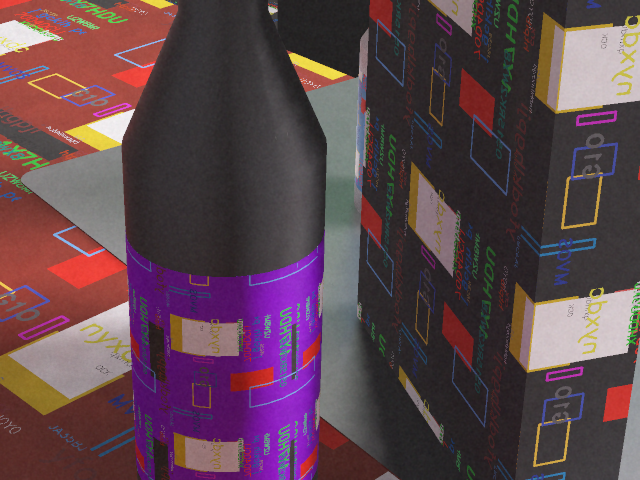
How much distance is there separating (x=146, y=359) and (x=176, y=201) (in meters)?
0.08

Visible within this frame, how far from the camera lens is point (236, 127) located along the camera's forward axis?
0.51 metres

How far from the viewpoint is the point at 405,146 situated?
68.2cm

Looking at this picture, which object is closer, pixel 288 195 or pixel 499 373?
pixel 288 195

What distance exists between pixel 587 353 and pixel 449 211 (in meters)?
0.09

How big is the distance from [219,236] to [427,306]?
0.19m

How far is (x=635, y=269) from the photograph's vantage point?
57.9 centimetres

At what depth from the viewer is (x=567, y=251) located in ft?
1.85

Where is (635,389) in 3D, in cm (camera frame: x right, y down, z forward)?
(15.8, 7.5, 73.4)

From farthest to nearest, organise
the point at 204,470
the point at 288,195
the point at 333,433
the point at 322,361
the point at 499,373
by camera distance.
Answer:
the point at 322,361, the point at 333,433, the point at 499,373, the point at 204,470, the point at 288,195

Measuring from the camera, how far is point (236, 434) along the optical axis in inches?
22.20

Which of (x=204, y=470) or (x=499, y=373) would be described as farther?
(x=499, y=373)

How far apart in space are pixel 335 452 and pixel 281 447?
4.47 inches

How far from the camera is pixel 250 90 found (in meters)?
0.51

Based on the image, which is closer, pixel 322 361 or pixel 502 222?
pixel 502 222

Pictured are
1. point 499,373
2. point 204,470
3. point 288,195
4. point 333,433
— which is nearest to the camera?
point 288,195

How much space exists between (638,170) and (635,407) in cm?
20.1

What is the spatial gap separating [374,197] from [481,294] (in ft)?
0.42

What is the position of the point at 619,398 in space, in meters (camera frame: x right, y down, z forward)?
(0.124, 0.066, 0.609)

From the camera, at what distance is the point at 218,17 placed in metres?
0.51

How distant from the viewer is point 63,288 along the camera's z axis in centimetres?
80.9

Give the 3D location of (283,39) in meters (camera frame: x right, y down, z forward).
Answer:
(-0.067, -0.369, 2.704)

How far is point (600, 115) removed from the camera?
1.764 feet
